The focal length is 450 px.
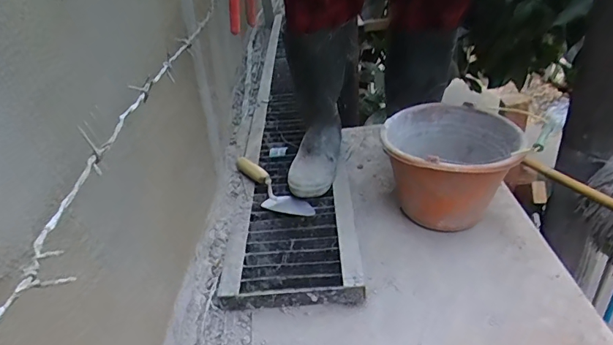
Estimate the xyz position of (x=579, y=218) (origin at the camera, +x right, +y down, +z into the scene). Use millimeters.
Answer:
(1043, 175, 1704)

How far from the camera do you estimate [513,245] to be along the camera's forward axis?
911mm

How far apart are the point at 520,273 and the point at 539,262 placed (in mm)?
48

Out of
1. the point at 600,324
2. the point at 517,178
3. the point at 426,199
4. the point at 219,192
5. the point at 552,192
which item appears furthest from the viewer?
the point at 552,192

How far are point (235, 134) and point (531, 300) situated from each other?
0.871 metres

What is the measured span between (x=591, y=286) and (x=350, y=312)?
1713 millimetres

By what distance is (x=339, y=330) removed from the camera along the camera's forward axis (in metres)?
0.794

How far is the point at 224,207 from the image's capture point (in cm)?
100.9

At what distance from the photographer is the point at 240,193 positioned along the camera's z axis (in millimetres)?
1058

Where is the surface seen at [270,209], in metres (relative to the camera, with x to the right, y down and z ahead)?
(-0.082, 0.084, 1.012)

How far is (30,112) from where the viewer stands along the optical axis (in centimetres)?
33.7

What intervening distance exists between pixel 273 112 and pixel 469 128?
0.636m

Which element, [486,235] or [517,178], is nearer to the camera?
[486,235]

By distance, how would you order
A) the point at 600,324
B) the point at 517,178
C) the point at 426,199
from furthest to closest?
1. the point at 517,178
2. the point at 426,199
3. the point at 600,324

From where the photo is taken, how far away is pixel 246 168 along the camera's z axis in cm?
111.5

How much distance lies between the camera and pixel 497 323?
2.558ft

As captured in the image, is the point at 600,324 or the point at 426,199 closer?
the point at 600,324

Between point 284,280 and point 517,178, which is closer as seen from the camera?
point 284,280

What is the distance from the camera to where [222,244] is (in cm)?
92.4

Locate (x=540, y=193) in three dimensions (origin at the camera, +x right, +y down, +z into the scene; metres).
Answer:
(0.553, 0.049, 1.052)

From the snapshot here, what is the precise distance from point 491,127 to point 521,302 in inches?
14.47

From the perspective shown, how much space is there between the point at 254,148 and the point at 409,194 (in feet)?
1.601

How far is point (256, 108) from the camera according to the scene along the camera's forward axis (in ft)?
4.802
